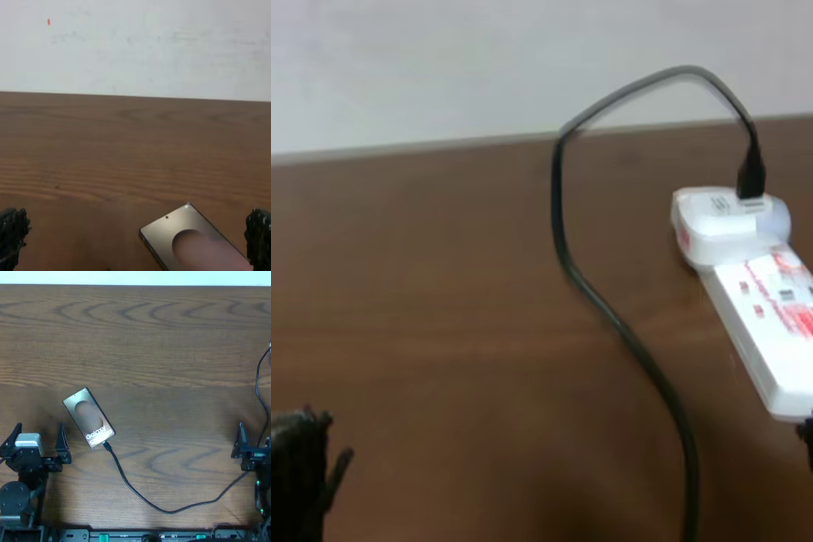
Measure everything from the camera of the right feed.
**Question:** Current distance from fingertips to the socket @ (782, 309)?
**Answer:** About 232 mm.

